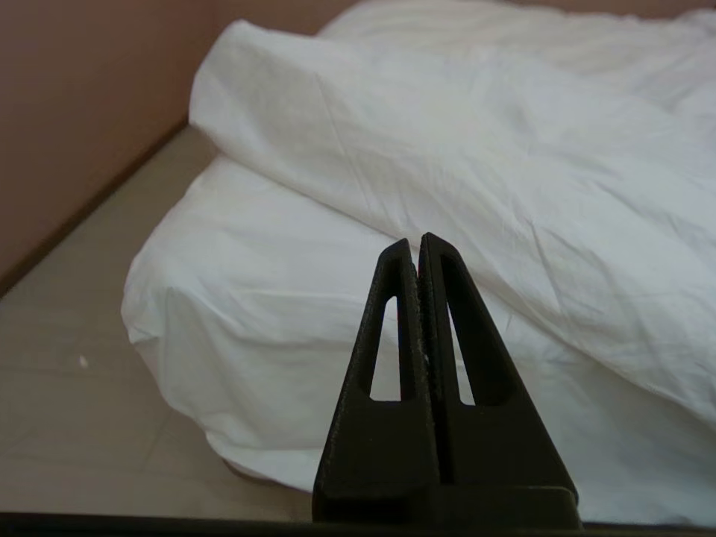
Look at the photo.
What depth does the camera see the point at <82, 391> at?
around 1027 mm
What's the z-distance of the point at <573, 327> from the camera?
around 440 mm
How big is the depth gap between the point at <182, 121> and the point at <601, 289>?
around 1737 mm
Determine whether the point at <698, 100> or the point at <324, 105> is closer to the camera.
the point at <324, 105>
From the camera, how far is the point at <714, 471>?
around 502 mm
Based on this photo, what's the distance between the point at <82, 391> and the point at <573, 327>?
around 996 mm
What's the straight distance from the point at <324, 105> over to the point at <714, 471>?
around 608 mm
